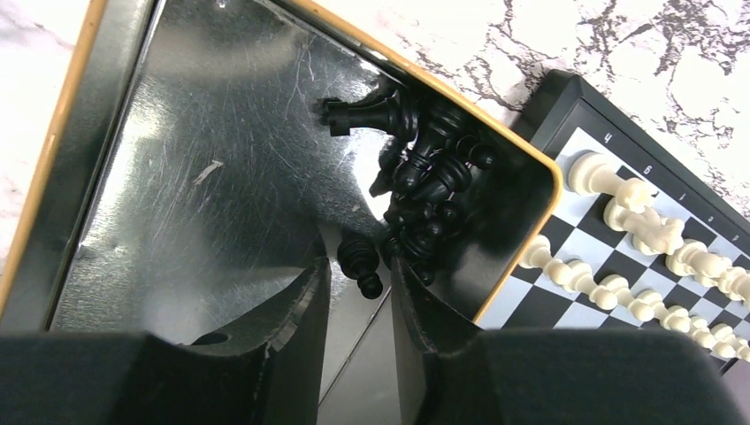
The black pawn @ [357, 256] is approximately 1.6 cm in width.
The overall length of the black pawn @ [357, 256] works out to 2.7 cm.
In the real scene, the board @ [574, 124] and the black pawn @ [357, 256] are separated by 9.5 cm, point to point.
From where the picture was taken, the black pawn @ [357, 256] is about 14.9 cm away.
